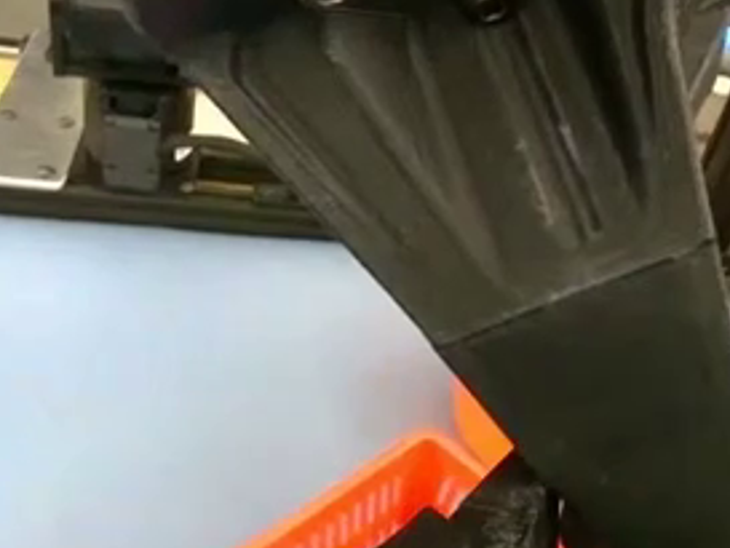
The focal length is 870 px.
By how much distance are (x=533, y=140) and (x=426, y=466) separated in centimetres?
28.6

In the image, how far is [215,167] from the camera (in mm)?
551

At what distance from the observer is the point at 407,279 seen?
3.28 inches

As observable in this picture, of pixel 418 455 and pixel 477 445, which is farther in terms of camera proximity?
pixel 477 445

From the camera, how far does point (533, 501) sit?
77 millimetres

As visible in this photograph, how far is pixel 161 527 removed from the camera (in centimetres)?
36.5

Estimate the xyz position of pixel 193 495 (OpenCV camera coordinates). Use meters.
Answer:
(-0.069, 0.093, 0.379)

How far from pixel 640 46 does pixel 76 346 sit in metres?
0.399

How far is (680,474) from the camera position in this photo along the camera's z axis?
0.269 ft

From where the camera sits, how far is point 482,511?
0.073m

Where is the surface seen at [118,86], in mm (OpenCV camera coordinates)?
(-125, -97, 485)

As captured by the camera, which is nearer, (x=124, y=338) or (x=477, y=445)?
(x=477, y=445)

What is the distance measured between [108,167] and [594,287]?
1.506ft

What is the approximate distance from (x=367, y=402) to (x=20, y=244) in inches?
7.94

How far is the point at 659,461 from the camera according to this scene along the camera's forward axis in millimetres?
82

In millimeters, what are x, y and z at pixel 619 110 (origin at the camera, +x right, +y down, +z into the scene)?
(23, -15, 77)

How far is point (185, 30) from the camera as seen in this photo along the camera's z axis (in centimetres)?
7.8

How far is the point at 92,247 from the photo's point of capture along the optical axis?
497 millimetres

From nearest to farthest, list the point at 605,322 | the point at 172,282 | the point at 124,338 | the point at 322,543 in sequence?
1. the point at 605,322
2. the point at 322,543
3. the point at 124,338
4. the point at 172,282

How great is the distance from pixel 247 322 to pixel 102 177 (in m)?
0.123

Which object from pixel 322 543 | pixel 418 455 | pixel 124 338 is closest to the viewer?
pixel 322 543

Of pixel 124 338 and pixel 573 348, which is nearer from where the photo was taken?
pixel 573 348

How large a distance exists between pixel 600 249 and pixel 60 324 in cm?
40.5
